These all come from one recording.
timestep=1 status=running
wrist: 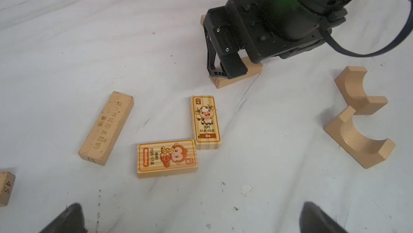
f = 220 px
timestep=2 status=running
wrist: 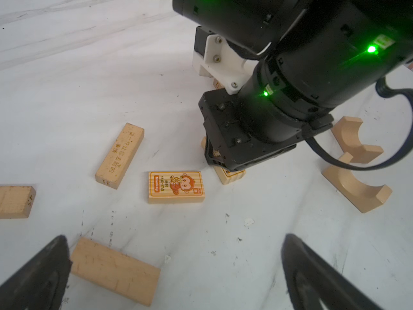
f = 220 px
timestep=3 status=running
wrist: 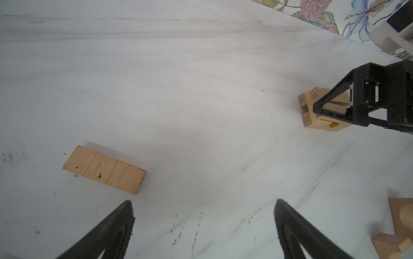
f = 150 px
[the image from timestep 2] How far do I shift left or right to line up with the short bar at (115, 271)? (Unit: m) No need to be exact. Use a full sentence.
Measured left/right from the fingertips, the short bar at (115, 271) sits 0.05 metres left.
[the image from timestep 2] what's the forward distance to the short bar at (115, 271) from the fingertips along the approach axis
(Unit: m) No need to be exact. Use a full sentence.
Projected onto the approach axis, the distance from the fingertips to the short bar at (115, 271) comes to 0.05 metres.
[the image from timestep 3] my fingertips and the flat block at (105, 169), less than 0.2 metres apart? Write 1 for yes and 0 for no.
1
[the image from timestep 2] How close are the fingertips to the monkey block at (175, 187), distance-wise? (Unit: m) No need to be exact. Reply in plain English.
Distance from the fingertips to the monkey block at (175, 187): 0.14 metres.
